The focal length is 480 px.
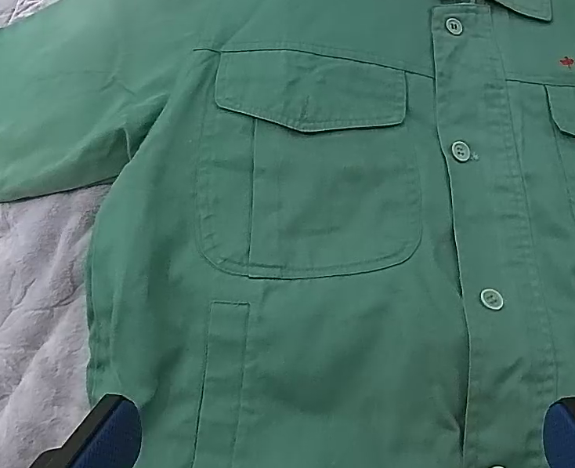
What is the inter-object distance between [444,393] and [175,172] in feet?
0.702

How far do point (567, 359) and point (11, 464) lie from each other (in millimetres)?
383

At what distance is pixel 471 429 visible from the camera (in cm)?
24.1

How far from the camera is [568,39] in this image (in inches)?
13.29

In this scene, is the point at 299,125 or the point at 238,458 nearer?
the point at 238,458

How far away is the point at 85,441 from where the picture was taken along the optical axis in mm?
92

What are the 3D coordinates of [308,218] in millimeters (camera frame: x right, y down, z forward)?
(13, -10, 301)

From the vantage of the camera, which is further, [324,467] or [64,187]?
[64,187]

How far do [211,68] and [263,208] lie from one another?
119mm

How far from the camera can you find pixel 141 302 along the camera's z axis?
27.4cm

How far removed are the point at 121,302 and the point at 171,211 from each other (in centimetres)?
6.6

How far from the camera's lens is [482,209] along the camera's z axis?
0.986 feet

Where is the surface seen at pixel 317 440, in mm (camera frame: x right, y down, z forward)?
(16, 117, 257)

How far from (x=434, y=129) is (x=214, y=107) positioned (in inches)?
6.09

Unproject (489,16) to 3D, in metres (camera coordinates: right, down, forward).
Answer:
(0.167, -0.189, 0.358)

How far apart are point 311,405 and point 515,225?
0.175 meters

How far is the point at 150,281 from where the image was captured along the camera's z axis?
279mm

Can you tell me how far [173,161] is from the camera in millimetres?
311

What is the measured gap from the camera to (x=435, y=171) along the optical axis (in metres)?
0.313

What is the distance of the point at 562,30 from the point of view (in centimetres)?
34.1
